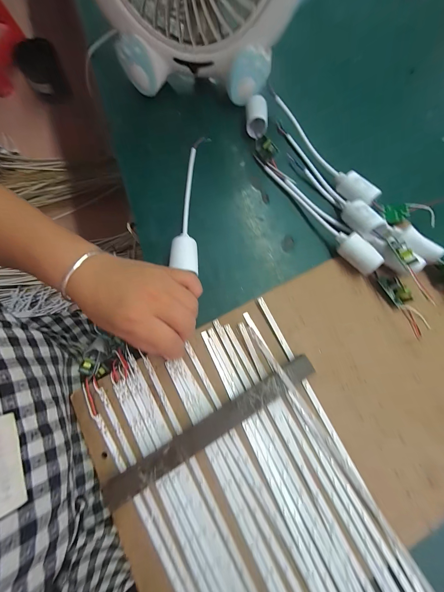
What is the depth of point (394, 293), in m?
0.258
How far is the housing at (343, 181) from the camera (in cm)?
30.0
